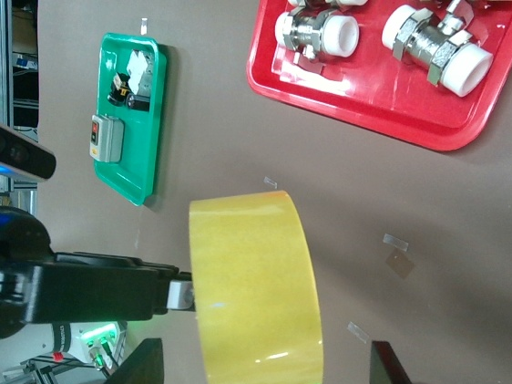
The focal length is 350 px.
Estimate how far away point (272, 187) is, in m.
0.526
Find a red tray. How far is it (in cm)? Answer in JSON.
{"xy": [369, 90], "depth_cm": 41.1}
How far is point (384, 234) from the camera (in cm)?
41.6
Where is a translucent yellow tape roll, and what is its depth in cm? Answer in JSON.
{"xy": [258, 310], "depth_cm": 17.9}
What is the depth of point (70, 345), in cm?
87.0
